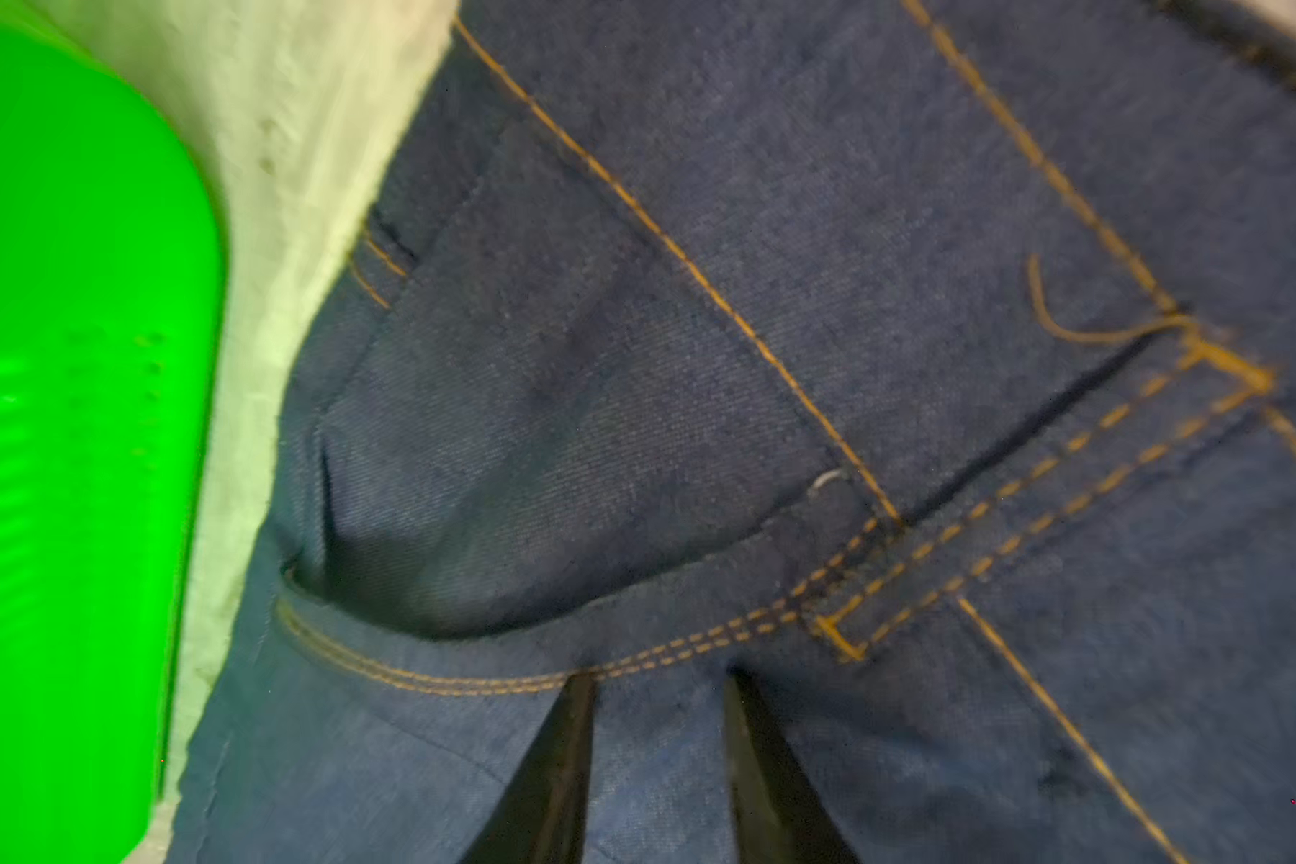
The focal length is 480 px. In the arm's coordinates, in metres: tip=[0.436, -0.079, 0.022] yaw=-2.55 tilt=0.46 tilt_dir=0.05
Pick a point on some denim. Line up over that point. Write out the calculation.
Denim: at (749, 223)
Spot straight below the gripper: (657, 692)
Offset right in the image ~ 0.014 m
Offset up in the image ~ 0.082 m
Image right, in the arm's axes = (cos(yaw), sin(yaw)) = (cos(-2.55), sin(-2.55)) = (-0.830, -0.558)
Image up, in the arm's axes = (-sin(yaw), cos(yaw)) = (0.558, -0.830)
Move = offset right * image right + offset up * image up = 0.014 * (-0.830, -0.558) + 0.082 * (0.558, -0.830) = (0.034, -0.076) m
Goal = tip + move = (0.436, -0.079) + (0.034, -0.076) = (0.470, -0.155) m
Distance to move = sqrt(0.034**2 + (-0.076)**2) = 0.083 m
Lined up to begin with (within 0.02 m)? 0.083 >= 0.02, so no
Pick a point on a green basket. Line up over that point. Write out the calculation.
Green basket: at (88, 375)
Spot straight below the gripper: (657, 692)
Offset right in the image ~ -0.115 m
Offset up in the image ~ 0.057 m
Image right, in the arm's axes = (cos(yaw), sin(yaw)) = (cos(-2.55), sin(-2.55)) = (-0.830, -0.558)
Image up, in the arm's axes = (-sin(yaw), cos(yaw)) = (0.558, -0.830)
Move = offset right * image right + offset up * image up = -0.115 * (-0.830, -0.558) + 0.057 * (0.558, -0.830) = (0.127, 0.017) m
Goal = tip + move = (0.436, -0.079) + (0.127, 0.017) = (0.563, -0.062) m
Distance to move = sqrt(0.127**2 + 0.017**2) = 0.128 m
Lined up to begin with (within 0.02 m)? 0.128 >= 0.02, so no
